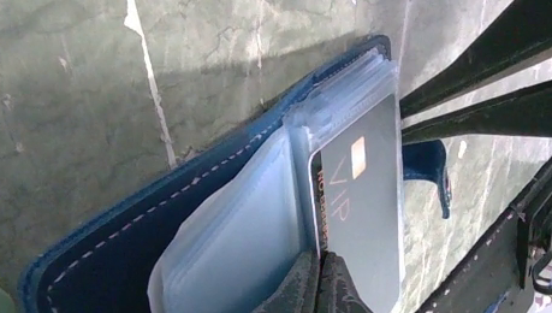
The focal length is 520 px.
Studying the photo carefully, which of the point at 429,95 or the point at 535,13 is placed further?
the point at 429,95

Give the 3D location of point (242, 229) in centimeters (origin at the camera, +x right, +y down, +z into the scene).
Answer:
(-0.7, 1.6, 11.7)

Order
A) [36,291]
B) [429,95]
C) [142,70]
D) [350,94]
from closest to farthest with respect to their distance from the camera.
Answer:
[36,291] < [142,70] < [350,94] < [429,95]

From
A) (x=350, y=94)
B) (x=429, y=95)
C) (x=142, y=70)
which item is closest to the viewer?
(x=142, y=70)

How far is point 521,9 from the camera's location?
13.9cm

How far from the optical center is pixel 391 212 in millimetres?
174

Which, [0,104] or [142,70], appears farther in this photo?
[142,70]

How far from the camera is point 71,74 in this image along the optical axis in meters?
0.118

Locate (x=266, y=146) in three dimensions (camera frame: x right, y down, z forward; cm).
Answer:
(-0.2, -0.2, 12.6)

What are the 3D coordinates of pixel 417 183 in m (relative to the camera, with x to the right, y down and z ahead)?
(0.067, 0.013, 0.239)

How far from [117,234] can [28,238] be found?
0.062 feet

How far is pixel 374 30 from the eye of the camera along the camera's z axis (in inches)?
7.66

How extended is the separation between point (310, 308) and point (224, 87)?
0.071 metres

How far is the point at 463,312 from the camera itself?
315mm

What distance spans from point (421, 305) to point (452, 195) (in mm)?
62

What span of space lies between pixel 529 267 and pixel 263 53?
12.76 inches

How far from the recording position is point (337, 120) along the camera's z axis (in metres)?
0.142

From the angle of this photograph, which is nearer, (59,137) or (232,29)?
(59,137)

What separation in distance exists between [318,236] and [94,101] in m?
0.062

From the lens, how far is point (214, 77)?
14.5 cm

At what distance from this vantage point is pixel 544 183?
39.9 centimetres

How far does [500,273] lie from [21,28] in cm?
34.2

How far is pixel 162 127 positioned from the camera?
136 millimetres
